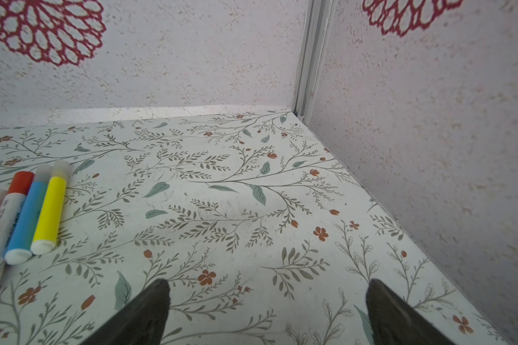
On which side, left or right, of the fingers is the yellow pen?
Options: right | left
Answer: left
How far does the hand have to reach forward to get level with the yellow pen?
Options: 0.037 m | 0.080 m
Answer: 0.080 m
